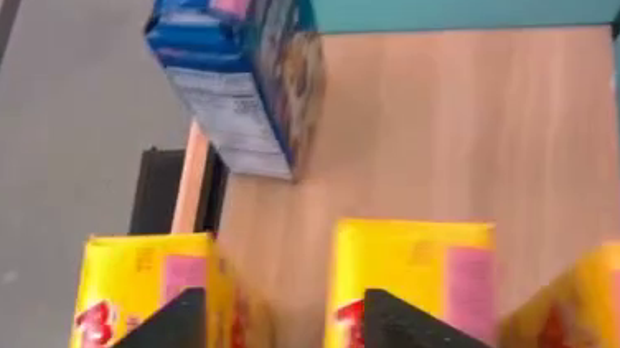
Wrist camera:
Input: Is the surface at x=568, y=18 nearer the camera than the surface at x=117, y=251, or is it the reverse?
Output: Closer: the surface at x=117, y=251
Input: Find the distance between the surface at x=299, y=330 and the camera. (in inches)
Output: Approximately 10.2 inches.
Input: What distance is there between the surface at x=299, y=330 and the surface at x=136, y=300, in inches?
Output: approx 5.0 inches
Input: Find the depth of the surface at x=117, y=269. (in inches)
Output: It's about 6.0 inches away.
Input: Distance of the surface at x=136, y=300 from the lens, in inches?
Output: 5.8 inches from the camera.
